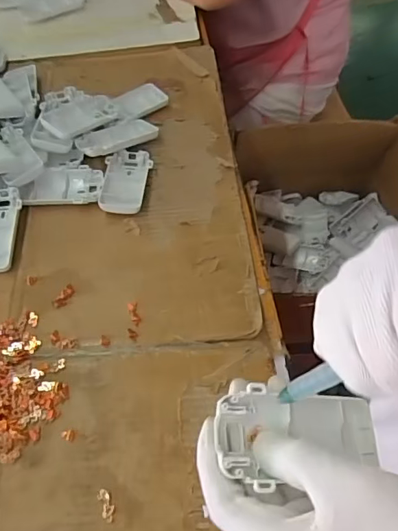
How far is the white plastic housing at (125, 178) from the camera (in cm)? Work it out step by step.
Edge pixels: (131, 151), (119, 214)
Physical size ~ 7.2 cm
Size in the image = sqrt((131 - 119)**2 + (214 - 151)**2) = 64 px
Focal length ~ 470 px
Depth = focal length * physical size / size in the image = 470 * 7.2 / 64 = 52.9 cm
